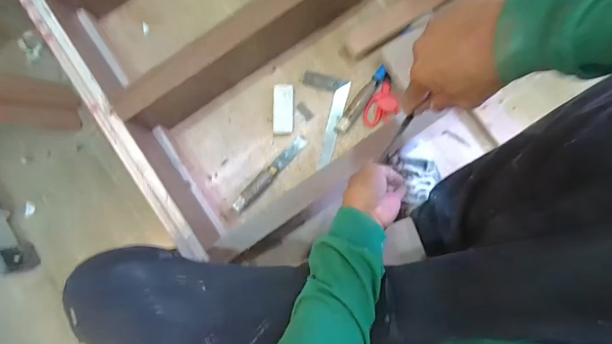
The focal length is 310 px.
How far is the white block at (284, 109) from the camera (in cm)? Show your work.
Edges: (283, 84), (283, 135)
Real size ≈ 10.8 cm
Size in the image = 135 - 84 = 51 px
Depth = focal length · real size / size in the image = 310 · 10.8 / 51 = 65.6 cm
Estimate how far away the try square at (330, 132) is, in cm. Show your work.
Edges: (341, 78), (318, 169)
Real size ≈ 20.1 cm
Size in the image = √((341 - 318)² + (169 - 78)²) = 94 px
Depth = focal length · real size / size in the image = 310 · 20.1 / 94 = 66.3 cm
